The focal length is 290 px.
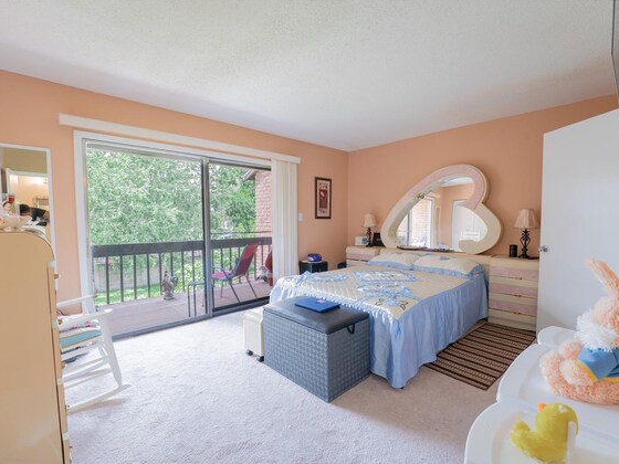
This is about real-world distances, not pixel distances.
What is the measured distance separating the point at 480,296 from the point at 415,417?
1947mm

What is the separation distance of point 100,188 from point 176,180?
80cm

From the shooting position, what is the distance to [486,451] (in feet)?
2.18

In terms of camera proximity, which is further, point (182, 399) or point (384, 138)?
point (384, 138)

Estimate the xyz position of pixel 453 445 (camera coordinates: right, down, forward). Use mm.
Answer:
(801, 1182, 1570)

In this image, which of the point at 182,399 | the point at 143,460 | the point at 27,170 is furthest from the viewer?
the point at 27,170

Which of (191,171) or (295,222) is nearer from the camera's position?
(191,171)

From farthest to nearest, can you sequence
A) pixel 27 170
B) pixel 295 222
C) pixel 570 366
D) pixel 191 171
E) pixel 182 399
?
1. pixel 295 222
2. pixel 191 171
3. pixel 27 170
4. pixel 182 399
5. pixel 570 366

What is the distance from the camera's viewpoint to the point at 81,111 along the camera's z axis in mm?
2818

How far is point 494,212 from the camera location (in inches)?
139

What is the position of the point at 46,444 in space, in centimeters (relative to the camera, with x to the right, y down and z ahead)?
(-117, 95, 138)

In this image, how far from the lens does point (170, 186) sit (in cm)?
388

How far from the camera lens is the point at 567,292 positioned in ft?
8.24

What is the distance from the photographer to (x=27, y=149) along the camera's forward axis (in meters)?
2.59

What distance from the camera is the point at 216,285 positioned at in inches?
186

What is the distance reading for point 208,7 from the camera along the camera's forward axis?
1.69 m

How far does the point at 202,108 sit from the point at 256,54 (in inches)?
54.1

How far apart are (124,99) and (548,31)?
3.61 m

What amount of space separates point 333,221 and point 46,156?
366cm

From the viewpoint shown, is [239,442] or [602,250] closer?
[239,442]

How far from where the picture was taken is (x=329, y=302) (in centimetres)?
234

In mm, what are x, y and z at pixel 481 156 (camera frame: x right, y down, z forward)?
(2205, -966, 3614)

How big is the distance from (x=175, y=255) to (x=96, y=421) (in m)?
2.55
